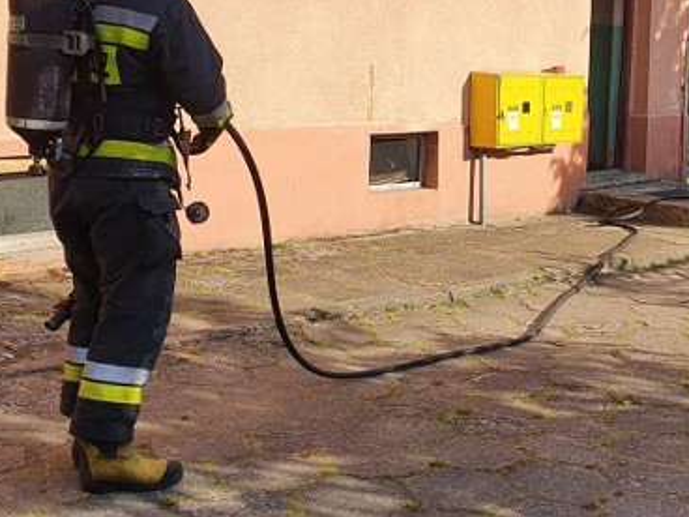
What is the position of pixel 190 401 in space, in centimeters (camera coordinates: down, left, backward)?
(61, 65, -538)

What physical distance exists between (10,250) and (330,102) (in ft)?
8.72

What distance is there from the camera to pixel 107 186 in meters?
4.10

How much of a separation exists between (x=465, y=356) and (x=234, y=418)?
60.7 inches

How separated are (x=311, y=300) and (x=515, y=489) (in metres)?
2.89

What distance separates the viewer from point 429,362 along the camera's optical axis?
20.0 feet

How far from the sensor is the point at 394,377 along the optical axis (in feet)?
19.2

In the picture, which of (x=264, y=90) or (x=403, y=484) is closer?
(x=403, y=484)

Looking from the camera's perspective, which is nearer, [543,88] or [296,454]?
[296,454]

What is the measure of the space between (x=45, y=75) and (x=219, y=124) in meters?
0.60

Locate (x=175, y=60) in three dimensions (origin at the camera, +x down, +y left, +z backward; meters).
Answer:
(-0.66, 0.56, -4.06)

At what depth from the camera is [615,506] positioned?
4.22 m

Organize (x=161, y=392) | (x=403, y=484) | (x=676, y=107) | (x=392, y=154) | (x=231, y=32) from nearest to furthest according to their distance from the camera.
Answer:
1. (x=403, y=484)
2. (x=161, y=392)
3. (x=231, y=32)
4. (x=392, y=154)
5. (x=676, y=107)

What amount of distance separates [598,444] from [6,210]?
4.09 metres

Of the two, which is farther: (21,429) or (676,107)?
(676,107)

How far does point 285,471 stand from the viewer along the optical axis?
4.55 m

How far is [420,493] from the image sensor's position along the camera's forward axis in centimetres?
432

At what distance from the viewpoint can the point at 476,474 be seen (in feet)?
14.8

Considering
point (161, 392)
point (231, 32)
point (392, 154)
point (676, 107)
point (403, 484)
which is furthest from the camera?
point (676, 107)

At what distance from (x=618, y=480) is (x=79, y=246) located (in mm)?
2144

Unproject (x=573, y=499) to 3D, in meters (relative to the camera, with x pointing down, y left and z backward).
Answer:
(0.86, -0.82, -4.29)

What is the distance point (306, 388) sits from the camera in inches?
222

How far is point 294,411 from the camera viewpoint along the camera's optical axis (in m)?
5.29
